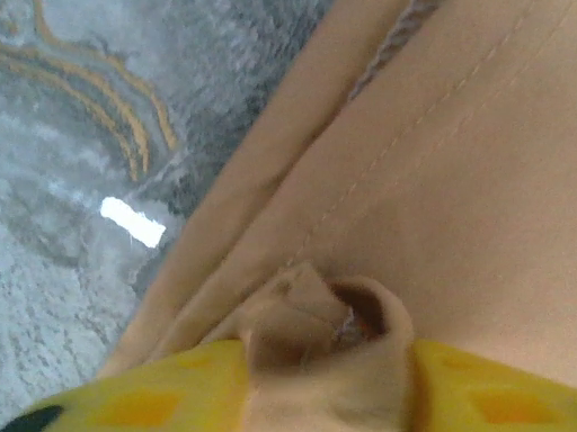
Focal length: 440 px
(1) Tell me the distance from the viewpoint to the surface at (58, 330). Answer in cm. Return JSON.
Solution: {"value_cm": 10.2}
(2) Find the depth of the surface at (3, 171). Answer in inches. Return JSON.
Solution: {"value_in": 3.4}
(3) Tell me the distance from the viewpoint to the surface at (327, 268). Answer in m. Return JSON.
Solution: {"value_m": 0.084}
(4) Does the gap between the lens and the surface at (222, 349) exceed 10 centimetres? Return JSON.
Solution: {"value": false}
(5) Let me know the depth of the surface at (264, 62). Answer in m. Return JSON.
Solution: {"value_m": 0.074}
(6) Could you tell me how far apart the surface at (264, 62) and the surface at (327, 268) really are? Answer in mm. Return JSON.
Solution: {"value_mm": 39}
